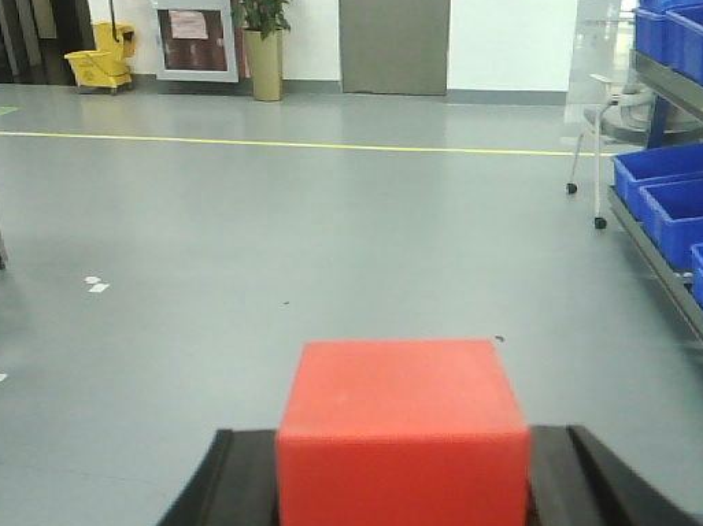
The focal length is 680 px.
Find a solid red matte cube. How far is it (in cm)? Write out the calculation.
Pixel: (403, 436)
Edges: (280, 490), (527, 487)
Size in the image = √((527 − 280)² + (490 − 487)²) = 247 px
Real size ≈ 3.3 cm
Distance from the camera = focal length × real size ÷ size in the image = 680 × 3.3 ÷ 247 = 9.1 cm
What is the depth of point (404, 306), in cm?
229.1
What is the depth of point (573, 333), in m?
2.122
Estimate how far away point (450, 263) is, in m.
2.591
